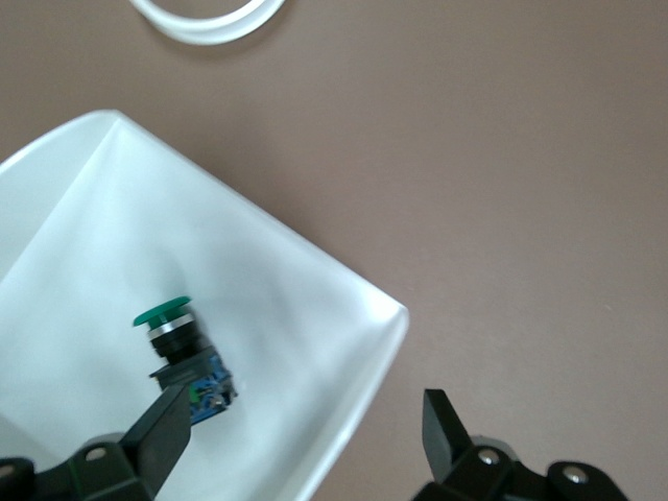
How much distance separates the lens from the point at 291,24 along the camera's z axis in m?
0.36

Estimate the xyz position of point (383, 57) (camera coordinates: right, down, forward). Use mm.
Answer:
(41, -172, 355)

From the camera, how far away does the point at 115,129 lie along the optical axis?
29.1 cm

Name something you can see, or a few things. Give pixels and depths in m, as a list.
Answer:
- green-capped button (177, 343): 0.254 m

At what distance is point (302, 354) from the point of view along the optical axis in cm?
28.0

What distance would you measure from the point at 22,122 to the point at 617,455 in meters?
0.60

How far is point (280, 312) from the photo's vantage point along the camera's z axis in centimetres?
28.3

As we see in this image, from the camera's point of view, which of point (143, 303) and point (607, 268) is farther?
point (607, 268)

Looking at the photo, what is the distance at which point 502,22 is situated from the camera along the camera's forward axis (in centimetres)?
35.0

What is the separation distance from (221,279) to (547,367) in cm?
27.7

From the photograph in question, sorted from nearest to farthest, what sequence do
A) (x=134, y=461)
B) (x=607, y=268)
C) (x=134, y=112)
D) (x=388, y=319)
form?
(x=134, y=461)
(x=388, y=319)
(x=607, y=268)
(x=134, y=112)

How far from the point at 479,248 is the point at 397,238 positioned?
2.79 inches

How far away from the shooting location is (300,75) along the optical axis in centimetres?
35.9

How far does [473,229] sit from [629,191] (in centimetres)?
13.5

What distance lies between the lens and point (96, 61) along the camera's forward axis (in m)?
0.37

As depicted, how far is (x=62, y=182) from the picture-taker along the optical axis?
285mm

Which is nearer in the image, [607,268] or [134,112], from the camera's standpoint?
[607,268]

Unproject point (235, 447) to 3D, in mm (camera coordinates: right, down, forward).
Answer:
(-70, 134, 277)
